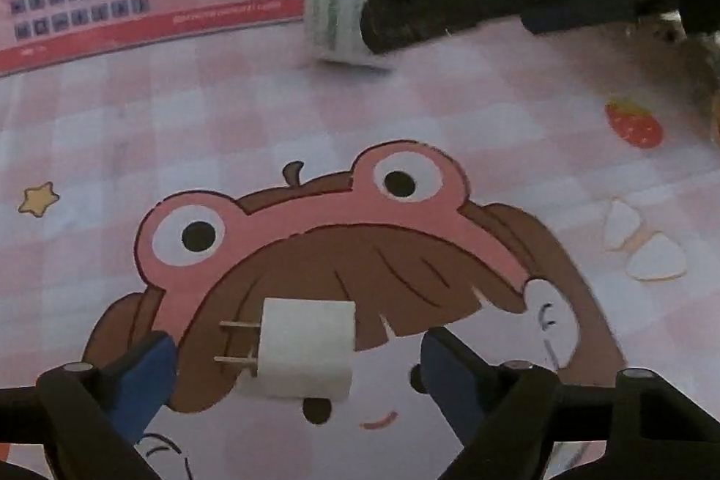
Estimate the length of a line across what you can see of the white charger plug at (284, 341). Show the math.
Physical size ≈ 3.1 cm
Edges: (281, 398), (287, 298)
Size in pixels = √((287 - 281)² + (398 - 298)²) = 100 px
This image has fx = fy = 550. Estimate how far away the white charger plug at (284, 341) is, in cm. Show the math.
Distance = focal length × physical size / size in pixels = 550 × 3.1 / 100 = 17.1 cm
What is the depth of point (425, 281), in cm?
19.8
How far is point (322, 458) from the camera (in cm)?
15.8
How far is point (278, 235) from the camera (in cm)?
21.2
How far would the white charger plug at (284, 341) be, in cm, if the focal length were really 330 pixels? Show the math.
Distance = focal length × physical size / size in pixels = 330 × 3.1 / 100 = 10.2 cm
